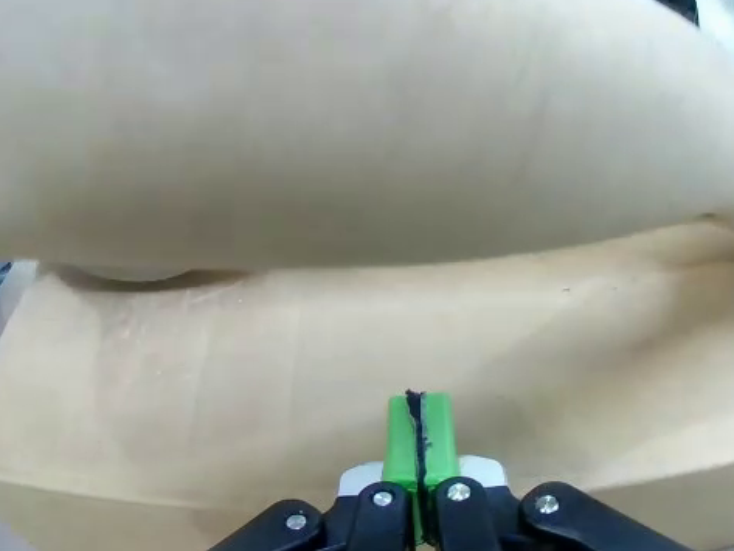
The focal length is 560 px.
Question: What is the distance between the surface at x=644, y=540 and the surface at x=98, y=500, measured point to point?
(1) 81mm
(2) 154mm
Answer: (2) 154mm

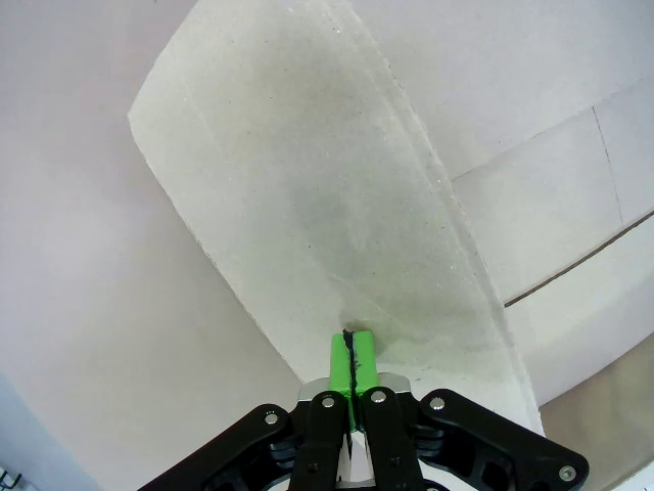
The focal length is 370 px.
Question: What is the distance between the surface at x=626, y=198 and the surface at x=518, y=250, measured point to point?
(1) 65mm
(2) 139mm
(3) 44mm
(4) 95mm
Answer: (4) 95mm

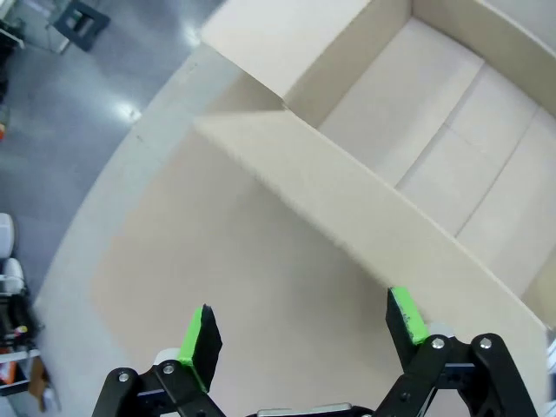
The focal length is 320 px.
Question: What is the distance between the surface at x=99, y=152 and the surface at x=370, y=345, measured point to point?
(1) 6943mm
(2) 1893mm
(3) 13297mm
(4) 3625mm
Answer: (2) 1893mm

